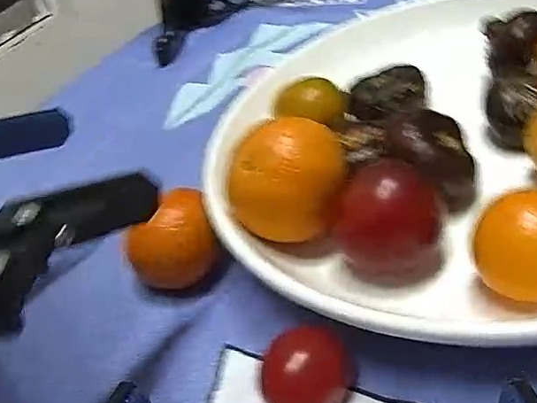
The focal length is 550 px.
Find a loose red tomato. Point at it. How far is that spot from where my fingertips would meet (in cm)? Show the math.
Where the fingertips would meet: at (331, 395), depth ~ 12.9 cm
Loose red tomato: at (306, 374), depth ~ 15.4 cm
Ahead = object depth - fingertip depth = 15.4 - 12.9 = 2.5 cm
Right of the fingertips ~ -0.7 cm
Down from the fingertips ~ 0.1 cm
Distance = sqrt(ahead**2 + right**2 + down**2) = sqrt(2.5**2 + (-0.7)**2 + 0.1**2) = 2.6 cm
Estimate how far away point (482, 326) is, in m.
0.13
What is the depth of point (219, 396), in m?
0.18
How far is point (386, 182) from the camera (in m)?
0.17
